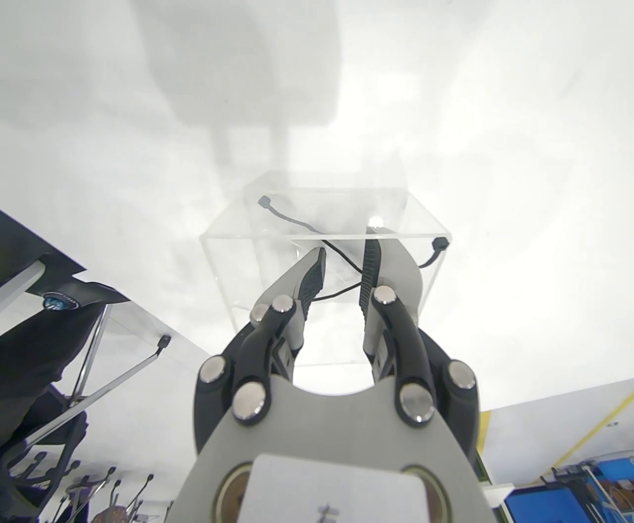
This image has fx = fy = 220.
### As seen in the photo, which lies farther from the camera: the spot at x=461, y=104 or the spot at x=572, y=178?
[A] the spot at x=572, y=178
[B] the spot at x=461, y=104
[A]

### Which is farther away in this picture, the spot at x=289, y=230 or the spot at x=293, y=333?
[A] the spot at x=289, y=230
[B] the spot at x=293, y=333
[A]

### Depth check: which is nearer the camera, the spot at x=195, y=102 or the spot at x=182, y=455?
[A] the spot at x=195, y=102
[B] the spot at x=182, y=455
[A]

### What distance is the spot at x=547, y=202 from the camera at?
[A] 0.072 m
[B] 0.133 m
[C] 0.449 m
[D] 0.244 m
[B]

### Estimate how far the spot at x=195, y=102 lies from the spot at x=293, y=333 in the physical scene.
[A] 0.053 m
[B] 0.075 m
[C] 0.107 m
[C]

